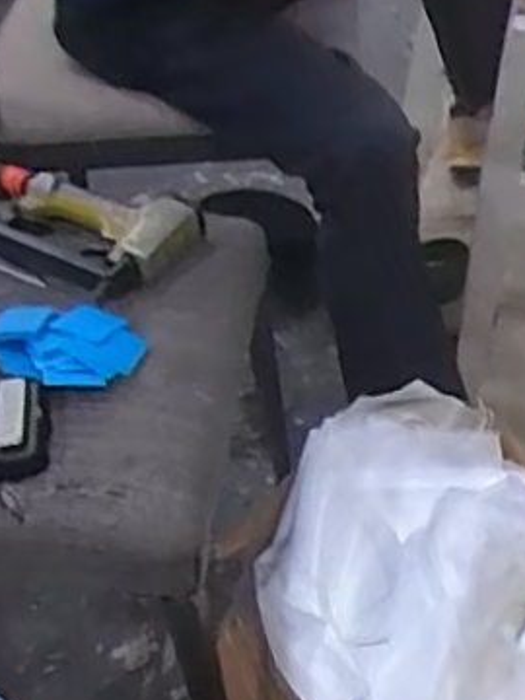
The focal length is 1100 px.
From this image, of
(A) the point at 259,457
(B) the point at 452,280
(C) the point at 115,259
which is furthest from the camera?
(B) the point at 452,280

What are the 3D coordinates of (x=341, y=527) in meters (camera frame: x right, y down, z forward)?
(0.080, 0.182, 1.111)

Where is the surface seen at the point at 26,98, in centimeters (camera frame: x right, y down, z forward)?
(-27.3, -29.1, 136.1)

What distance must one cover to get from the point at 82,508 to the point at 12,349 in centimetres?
19.2

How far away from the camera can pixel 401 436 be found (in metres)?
1.19

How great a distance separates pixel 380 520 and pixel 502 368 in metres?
0.58

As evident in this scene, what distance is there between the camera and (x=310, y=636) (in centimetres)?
99.5

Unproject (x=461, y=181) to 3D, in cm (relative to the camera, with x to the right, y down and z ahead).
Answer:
(35.2, -29.5, 195.3)

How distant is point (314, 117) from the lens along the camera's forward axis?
1.24 metres

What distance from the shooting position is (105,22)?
4.455ft

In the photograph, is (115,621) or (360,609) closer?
(360,609)

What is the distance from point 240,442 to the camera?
1.57 metres

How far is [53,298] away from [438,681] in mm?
516

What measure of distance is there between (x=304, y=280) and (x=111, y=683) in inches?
27.55

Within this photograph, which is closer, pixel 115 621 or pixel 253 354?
pixel 115 621

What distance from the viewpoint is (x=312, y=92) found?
1236 millimetres

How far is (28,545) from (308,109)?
597mm

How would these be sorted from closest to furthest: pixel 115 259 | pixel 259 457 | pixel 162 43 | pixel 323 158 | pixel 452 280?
pixel 115 259, pixel 323 158, pixel 162 43, pixel 259 457, pixel 452 280

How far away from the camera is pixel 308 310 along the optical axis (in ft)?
5.58

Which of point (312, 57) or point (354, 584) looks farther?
point (312, 57)

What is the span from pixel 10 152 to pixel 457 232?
80.7 cm

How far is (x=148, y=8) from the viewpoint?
1297mm

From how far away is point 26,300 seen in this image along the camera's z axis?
1.07 m
